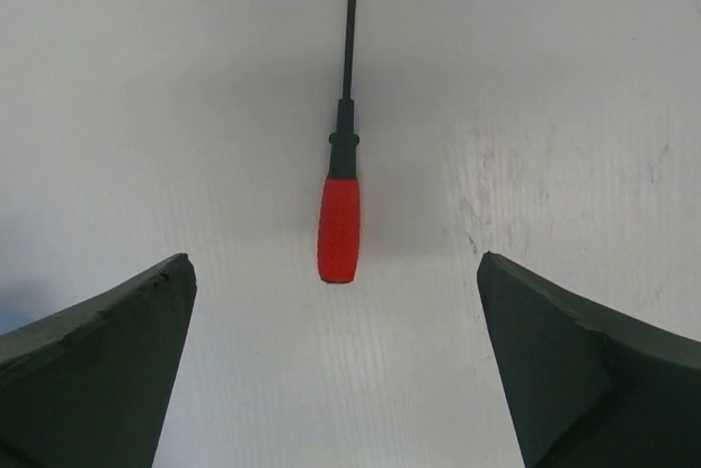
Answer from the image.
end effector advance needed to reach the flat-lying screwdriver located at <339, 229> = 7 cm
